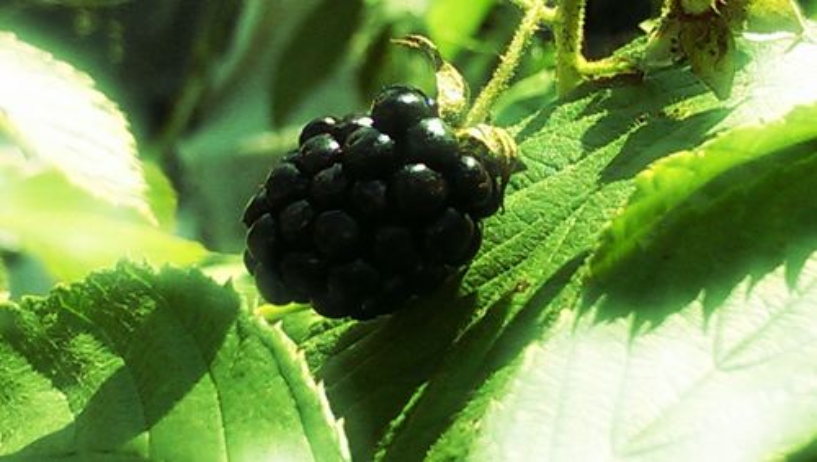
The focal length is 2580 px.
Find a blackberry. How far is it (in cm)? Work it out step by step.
Pixel: (370, 209)
Edges: (252, 271), (487, 154)
Apparent size = √((487 − 252)² + (271 − 154)²) = 263 px
Real size ≈ 2.2 cm
Depth = focal length × real size ÷ apparent size = 2580 × 2.2 ÷ 263 = 21.6 cm
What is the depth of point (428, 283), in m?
0.217
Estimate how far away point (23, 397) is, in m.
0.209
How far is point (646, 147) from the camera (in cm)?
22.4
